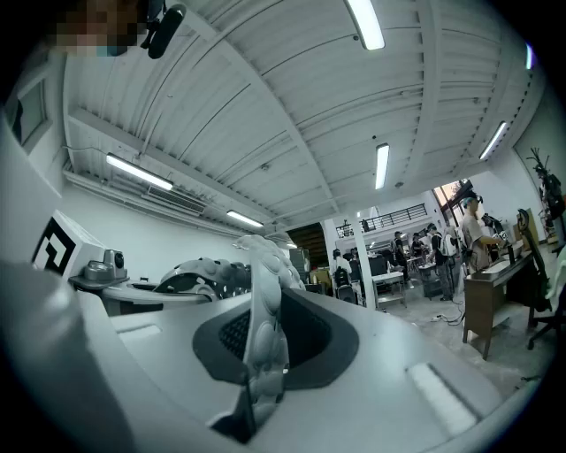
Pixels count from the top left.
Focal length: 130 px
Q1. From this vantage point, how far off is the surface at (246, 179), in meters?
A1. 2.30 m

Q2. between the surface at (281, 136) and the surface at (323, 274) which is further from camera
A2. the surface at (323, 274)

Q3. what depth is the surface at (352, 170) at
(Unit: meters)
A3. 2.24 m

